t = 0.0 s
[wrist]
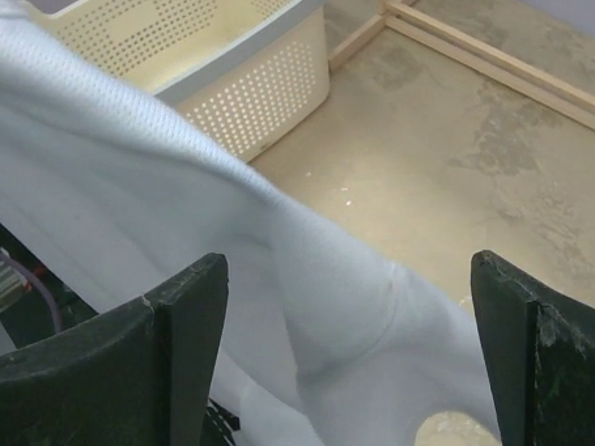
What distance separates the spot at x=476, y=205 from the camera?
It's 24.4 inches away.

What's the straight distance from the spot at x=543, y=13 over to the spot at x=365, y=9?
Approximately 11.4 inches.

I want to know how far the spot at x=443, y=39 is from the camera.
Close to 29.4 inches.

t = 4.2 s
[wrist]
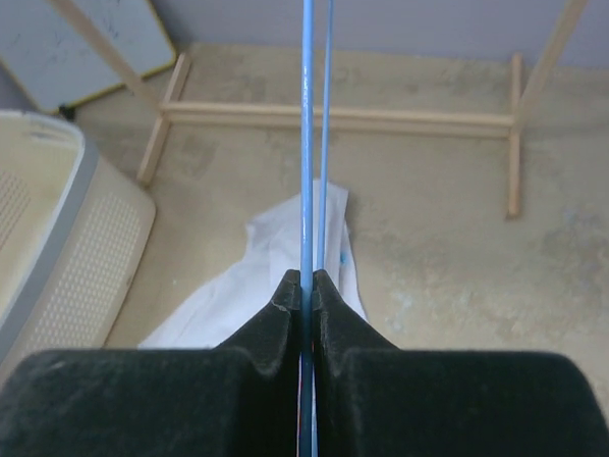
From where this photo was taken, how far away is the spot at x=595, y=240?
The depth is 20.5 inches.

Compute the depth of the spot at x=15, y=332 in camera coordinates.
About 17.9 inches.

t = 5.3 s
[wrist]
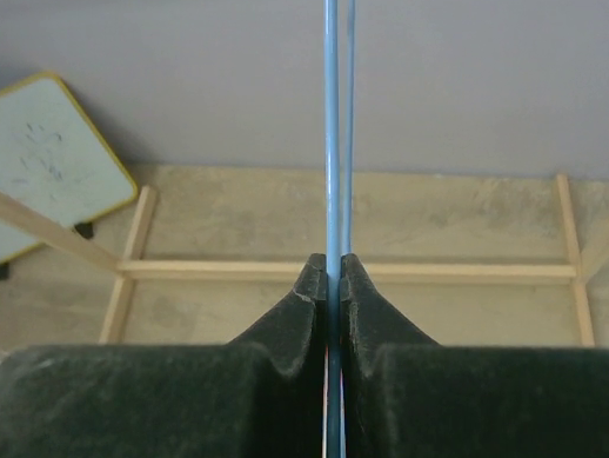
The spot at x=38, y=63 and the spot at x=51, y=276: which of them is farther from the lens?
It's the spot at x=51, y=276.

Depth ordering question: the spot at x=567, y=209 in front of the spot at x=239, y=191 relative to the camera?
Yep

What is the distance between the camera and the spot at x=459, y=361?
Somewhere near 1.3 inches.

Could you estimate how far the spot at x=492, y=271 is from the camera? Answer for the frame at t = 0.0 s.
Close to 4.8 inches.

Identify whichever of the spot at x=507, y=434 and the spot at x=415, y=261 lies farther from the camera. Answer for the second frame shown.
It's the spot at x=415, y=261.

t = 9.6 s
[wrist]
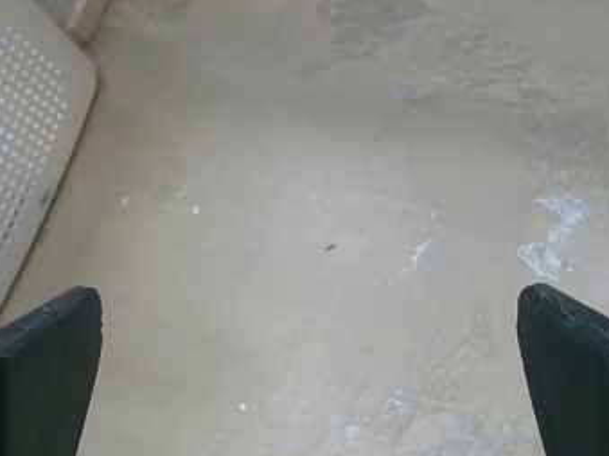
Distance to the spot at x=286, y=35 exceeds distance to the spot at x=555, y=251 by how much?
Depth difference is 5.8 inches.

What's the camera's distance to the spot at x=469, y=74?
Depth: 20.8 inches.

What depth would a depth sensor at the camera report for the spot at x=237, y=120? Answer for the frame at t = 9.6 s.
It's about 23.3 inches away.

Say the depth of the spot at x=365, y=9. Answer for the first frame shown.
Estimated at 33.1 inches.

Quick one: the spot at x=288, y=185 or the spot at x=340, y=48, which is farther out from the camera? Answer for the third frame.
The spot at x=288, y=185 sits farther back.

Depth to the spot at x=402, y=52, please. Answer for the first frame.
Its depth is about 30.5 inches.

